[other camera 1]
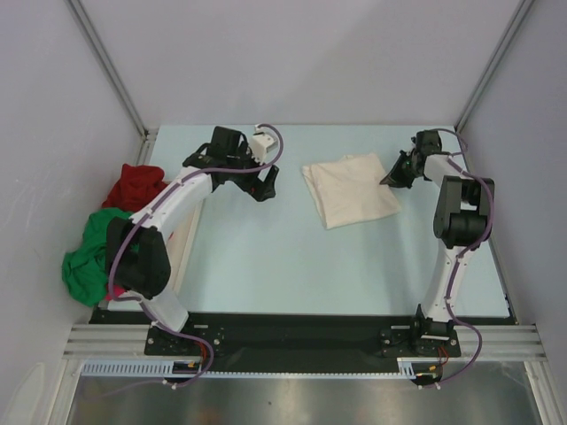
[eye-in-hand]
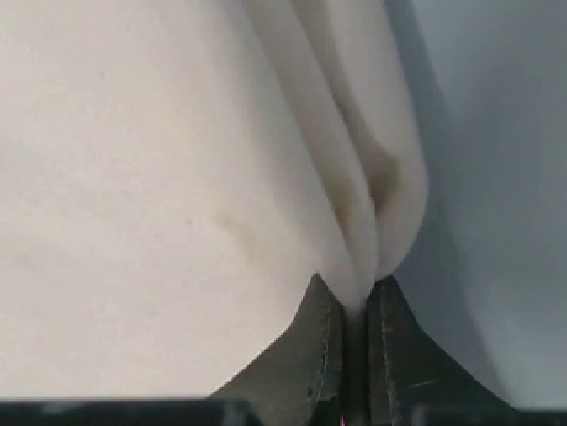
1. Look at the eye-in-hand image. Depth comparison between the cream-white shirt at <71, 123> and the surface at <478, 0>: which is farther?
cream-white shirt at <71, 123>
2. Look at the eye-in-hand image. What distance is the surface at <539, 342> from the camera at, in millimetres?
154
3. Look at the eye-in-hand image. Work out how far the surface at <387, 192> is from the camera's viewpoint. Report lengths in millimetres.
160
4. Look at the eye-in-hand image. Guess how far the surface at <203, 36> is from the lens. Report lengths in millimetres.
167
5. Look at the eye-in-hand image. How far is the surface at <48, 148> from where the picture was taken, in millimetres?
217
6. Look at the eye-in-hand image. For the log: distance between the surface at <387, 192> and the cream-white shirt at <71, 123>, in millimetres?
106
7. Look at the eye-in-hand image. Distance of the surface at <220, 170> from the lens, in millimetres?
182
